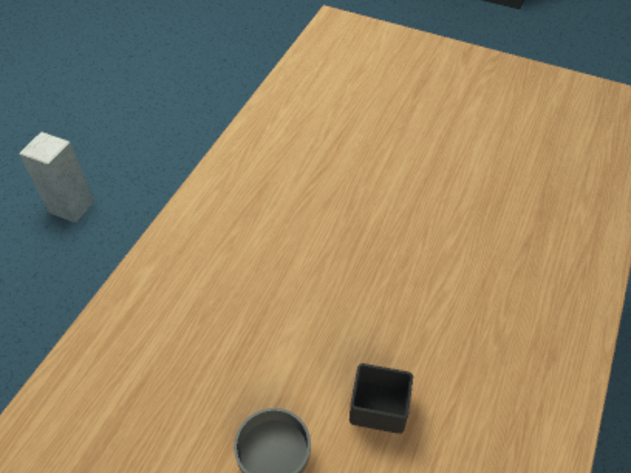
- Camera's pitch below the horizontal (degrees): 52
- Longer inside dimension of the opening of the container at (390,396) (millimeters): 77
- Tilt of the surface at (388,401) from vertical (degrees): 90
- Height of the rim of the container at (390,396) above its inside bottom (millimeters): 55
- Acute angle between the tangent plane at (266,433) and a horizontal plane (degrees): 0
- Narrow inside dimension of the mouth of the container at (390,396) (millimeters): 67
